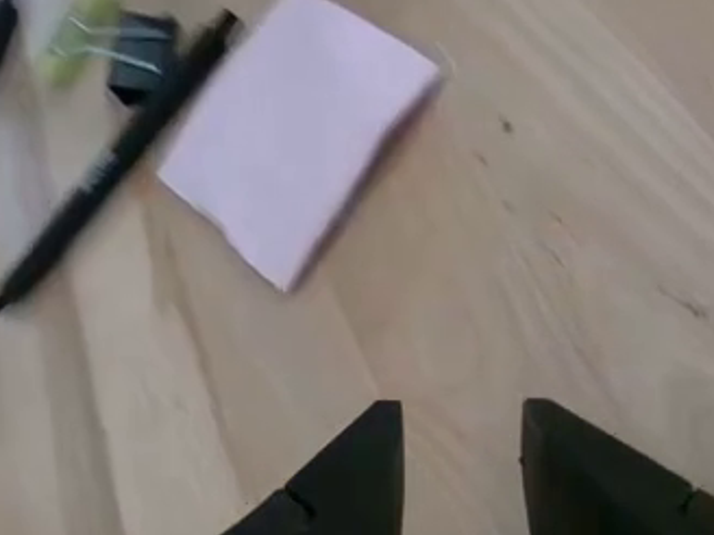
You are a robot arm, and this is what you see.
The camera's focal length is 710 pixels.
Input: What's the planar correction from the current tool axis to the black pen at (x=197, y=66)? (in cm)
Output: Go 7.8 cm left and 4.9 cm up.
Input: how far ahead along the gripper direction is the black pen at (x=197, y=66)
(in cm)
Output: Approximately 16.0 cm.
